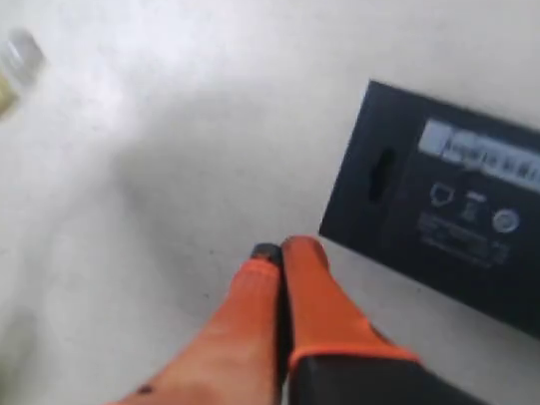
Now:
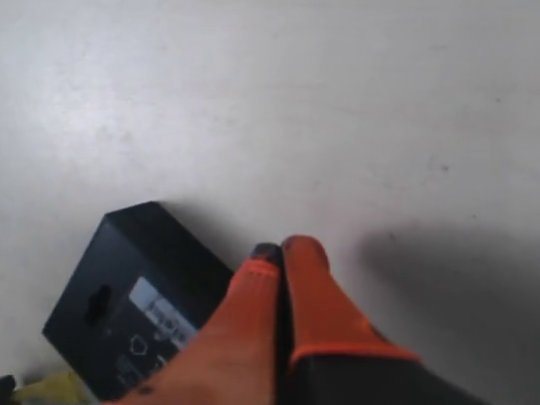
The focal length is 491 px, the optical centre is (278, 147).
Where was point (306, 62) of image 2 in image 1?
out of view
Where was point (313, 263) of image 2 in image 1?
on the gripper
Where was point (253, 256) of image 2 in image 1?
on the gripper
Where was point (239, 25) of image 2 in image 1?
out of view
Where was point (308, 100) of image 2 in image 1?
out of view
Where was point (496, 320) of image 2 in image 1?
out of view
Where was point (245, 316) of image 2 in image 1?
on the gripper
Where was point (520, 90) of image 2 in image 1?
out of view
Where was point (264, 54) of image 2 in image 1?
out of view
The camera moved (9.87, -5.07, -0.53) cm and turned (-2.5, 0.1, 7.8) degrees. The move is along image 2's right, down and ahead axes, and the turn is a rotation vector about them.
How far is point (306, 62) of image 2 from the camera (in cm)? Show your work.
Same point in image 1: out of view, so can't triangulate
Estimated depth ~ 15.3 cm
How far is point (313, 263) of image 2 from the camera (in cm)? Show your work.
Same point in image 1: it moves with the camera, so can't triangulate
Estimated depth ~ 10.3 cm
